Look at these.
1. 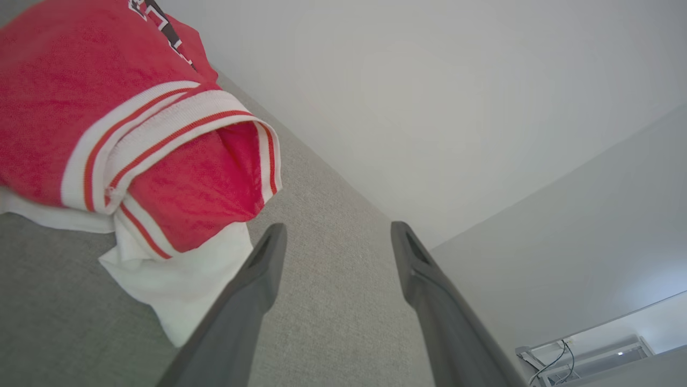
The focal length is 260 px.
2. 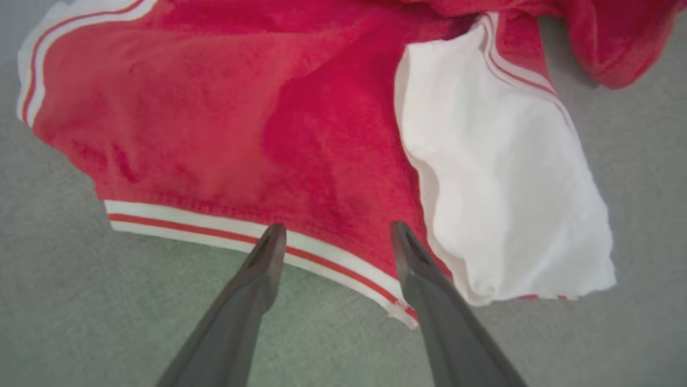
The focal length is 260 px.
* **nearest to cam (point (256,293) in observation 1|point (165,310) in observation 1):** point (256,293) in observation 1
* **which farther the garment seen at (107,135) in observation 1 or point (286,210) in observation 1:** point (286,210) in observation 1
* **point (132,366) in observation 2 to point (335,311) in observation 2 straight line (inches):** 5
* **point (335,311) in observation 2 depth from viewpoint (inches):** 6
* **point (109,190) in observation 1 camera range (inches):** 5
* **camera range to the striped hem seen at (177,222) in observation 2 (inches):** 5
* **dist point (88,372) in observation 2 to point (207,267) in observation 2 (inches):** 4
